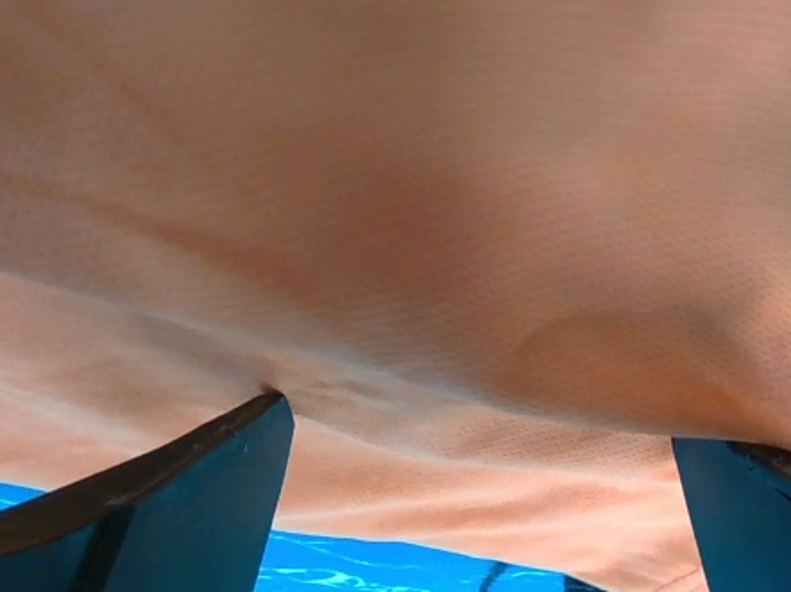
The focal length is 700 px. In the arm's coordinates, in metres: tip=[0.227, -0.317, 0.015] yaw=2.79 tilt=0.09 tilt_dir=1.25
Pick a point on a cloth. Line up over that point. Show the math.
Cloth: at (541, 179)
Going straight down, the gripper lands at: (480, 411)
Offset right in the image ≈ 0.008 m
Offset up in the image ≈ 0.068 m
Image right, in the arm's axes = (cos(yaw), sin(yaw)) = (cos(2.79), sin(2.79)) = (-0.939, 0.344)
Image up, in the arm's axes = (-sin(yaw), cos(yaw)) = (-0.344, -0.939)
Move = offset right × image right + offset up × image up = 0.008 × (-0.939, 0.344) + 0.068 × (-0.344, -0.939) = (-0.031, -0.061) m
Goal = tip + move = (0.227, -0.317) + (-0.031, -0.061) = (0.196, -0.378) m
Length of the move = √((-0.031)² + (-0.061)²) = 0.068 m
Lined up before moving (within 0.02 m)? 0.068 ≥ 0.02, so no
